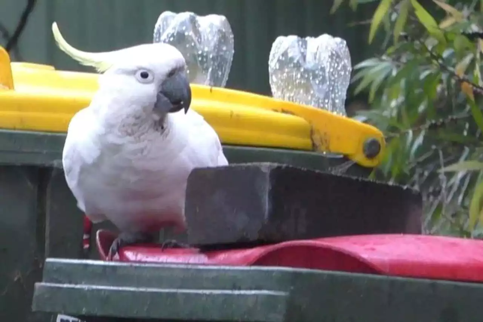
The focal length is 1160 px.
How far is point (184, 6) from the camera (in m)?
2.335
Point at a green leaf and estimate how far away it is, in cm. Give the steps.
Pixel: (373, 75)
Edges: (354, 91), (390, 63)
Size in the image = sqrt((390 - 354)**2 + (91 - 63)**2) = 46 px
Actual size ~ 7.0 cm
Distance = focal length * actual size / size in the image = 1160 * 7.0 / 46 = 176.5 cm
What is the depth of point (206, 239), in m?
0.963
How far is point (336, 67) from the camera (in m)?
1.595
